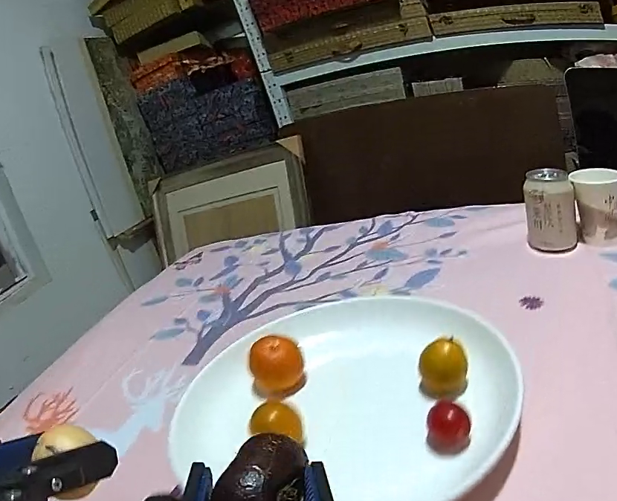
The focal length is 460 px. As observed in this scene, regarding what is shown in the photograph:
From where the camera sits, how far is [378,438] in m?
0.293

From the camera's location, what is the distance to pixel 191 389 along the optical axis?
0.354 m

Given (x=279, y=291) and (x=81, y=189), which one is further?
(x=81, y=189)

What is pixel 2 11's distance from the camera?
1.266 meters

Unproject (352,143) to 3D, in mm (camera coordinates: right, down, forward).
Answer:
(145, -348, 1455)

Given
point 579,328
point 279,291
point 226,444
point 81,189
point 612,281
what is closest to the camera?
point 226,444

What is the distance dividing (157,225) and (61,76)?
2.393ft

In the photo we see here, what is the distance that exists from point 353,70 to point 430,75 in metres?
0.246

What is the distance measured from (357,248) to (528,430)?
0.412 metres

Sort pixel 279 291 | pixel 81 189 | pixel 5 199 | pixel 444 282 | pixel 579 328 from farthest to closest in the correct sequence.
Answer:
pixel 81 189 → pixel 5 199 → pixel 279 291 → pixel 444 282 → pixel 579 328

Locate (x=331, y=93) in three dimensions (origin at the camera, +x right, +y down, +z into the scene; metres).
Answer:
(0.084, -0.534, 1.483)

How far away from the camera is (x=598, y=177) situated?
502 mm

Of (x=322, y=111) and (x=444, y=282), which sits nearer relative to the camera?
(x=444, y=282)

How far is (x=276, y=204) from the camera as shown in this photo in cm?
155.5

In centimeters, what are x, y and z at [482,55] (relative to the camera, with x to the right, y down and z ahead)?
(54.7, -64.2, 128.9)

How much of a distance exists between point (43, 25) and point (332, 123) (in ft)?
3.873

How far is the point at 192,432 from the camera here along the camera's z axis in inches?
12.53

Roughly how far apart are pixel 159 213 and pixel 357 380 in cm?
155.1

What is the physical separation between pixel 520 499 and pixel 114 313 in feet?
2.022

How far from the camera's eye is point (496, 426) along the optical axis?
256 mm

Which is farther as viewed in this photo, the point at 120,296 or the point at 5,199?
the point at 120,296

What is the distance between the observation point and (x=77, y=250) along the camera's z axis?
4.984 ft

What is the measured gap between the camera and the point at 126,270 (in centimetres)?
170.1
